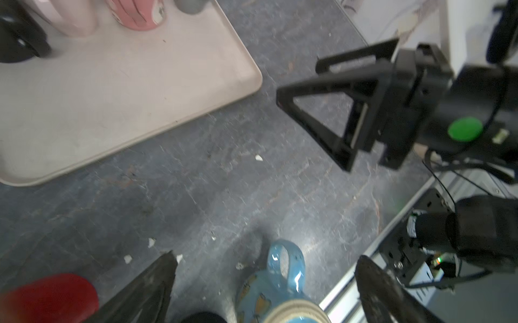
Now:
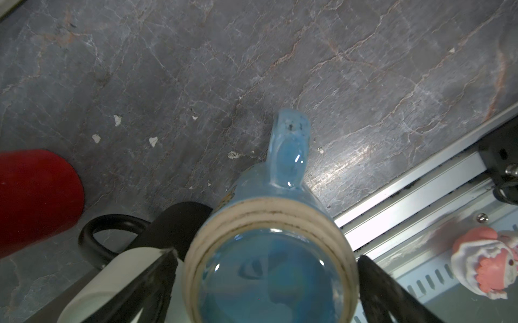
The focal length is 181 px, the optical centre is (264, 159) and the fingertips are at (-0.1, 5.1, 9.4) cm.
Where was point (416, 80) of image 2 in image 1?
[341, 212]
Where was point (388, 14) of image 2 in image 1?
[323, 179]
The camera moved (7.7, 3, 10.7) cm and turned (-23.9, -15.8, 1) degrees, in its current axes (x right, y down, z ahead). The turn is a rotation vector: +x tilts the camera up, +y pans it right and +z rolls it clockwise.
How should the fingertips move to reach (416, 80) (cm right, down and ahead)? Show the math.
In image 1: (341, 212)
Lens distortion: small, but non-square pixels can throw off triangulation
Estimated depth ≈ 17.8 cm
Right of the camera ≈ 14.9 cm
Down from the camera ≈ -7.3 cm
From the fingertips = (right, down, depth) - fingertips = (14.9, -7.3, 17.8) - (-0.1, 5.1, 9.4) = (15.0, -12.4, 8.4) cm
Would closing now pinch that exact spot? no
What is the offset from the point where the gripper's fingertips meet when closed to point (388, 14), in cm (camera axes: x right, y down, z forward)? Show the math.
In image 1: (323, 179)
Lens distortion: small, but non-square pixels can throw off triangulation
Estimated depth ≈ 17.1 cm
Right of the camera ≈ 11.7 cm
Down from the camera ≈ -12.9 cm
From the fingertips = (right, down, depth) - fingertips = (11.7, -12.9, 17.1) - (-0.1, 5.1, 9.4) = (11.8, -18.0, 7.7) cm
Would closing now pinch that exact spot? no
